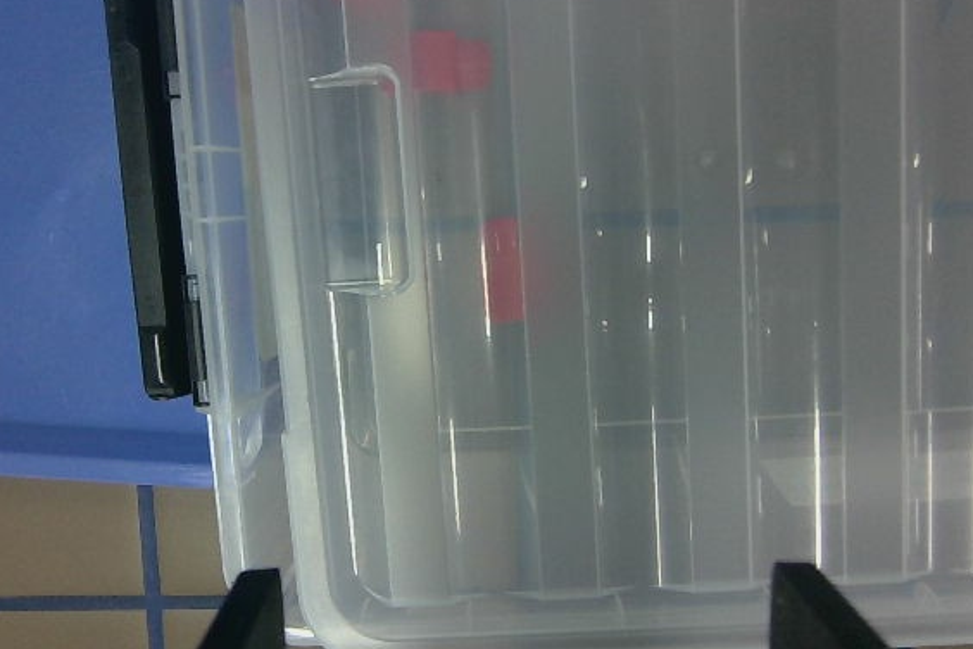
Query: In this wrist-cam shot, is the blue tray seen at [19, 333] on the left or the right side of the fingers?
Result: left
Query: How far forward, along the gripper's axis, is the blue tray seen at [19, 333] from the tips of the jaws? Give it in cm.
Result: 32.8
